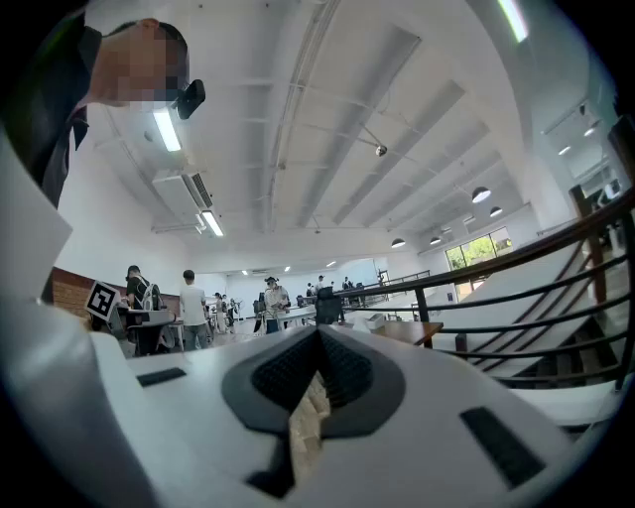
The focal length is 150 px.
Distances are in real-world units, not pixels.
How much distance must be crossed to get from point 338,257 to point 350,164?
10.744 feet

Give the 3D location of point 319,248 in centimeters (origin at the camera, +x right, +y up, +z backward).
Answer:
(7.9, 3.7, -535.1)

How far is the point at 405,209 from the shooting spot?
5005 millimetres

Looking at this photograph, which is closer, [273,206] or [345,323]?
[345,323]

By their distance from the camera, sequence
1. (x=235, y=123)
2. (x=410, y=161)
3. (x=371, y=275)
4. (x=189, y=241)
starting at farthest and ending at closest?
(x=371, y=275), (x=189, y=241), (x=410, y=161), (x=235, y=123)

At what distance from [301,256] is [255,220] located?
6.250 feet

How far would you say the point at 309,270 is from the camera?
5455 mm

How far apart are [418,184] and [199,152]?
17.550 ft

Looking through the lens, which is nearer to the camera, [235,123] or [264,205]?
[235,123]

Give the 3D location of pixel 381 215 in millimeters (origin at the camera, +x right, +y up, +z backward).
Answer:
(2329, 1237, -5132)

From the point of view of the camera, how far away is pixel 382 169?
10.825 feet

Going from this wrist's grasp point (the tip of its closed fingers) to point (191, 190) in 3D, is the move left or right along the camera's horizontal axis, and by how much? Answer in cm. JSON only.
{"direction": "left", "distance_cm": 198.3}

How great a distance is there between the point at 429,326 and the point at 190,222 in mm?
4584

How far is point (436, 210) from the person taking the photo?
4853 mm

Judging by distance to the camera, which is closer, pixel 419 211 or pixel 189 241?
pixel 189 241

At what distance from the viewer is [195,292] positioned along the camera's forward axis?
6.450 feet

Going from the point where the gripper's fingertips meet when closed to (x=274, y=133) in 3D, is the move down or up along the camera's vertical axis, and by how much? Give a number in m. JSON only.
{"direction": "up", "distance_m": 1.790}

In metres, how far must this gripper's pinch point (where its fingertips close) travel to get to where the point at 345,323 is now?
1.431

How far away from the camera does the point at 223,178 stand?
2.471 metres

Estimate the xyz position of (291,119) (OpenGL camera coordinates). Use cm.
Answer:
(-38.4, 188.2, -173.3)

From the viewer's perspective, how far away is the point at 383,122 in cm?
209.3

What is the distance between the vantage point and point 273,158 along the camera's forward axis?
7.506ft

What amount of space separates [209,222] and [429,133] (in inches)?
199.33

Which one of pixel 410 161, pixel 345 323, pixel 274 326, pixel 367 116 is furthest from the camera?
pixel 410 161

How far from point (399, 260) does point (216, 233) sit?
6179mm

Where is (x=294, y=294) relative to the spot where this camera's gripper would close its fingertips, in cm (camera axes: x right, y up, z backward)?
(-85.4, -157.6, -515.3)

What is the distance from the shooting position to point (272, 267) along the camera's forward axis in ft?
15.495
